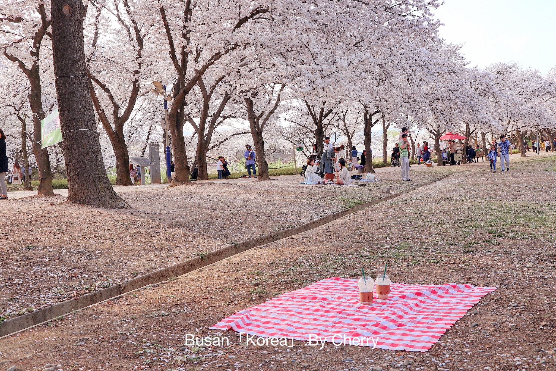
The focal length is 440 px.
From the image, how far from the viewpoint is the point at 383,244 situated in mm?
6730

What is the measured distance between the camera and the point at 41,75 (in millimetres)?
22734

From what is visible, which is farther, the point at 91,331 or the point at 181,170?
the point at 181,170

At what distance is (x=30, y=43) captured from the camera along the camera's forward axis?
16.2m

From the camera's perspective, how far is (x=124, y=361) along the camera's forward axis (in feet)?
10.2

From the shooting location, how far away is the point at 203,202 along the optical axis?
11.4m

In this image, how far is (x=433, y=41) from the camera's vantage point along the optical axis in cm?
1515

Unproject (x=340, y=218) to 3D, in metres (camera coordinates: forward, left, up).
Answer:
(10.93, -1.55, -0.83)

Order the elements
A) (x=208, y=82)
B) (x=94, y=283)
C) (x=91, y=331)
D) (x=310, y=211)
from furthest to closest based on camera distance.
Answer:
(x=208, y=82) > (x=310, y=211) > (x=94, y=283) > (x=91, y=331)

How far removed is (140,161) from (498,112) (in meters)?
27.5

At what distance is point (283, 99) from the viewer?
25.9 meters

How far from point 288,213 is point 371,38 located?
6.49m

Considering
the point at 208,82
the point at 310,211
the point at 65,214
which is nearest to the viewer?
the point at 65,214

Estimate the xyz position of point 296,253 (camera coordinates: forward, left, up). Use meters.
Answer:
(6.71, -0.29, -1.04)

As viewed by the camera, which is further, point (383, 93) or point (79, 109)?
point (383, 93)

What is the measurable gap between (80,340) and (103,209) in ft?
19.0

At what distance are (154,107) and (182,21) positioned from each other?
69.0 ft

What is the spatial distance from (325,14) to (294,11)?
95 centimetres

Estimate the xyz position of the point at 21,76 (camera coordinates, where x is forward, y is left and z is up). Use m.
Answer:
(21.19, 12.42, 5.27)

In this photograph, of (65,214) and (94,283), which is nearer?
(94,283)

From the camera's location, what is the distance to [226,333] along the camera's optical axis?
11.5 ft

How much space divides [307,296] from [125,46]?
19278mm

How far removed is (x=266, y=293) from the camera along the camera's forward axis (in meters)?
4.65
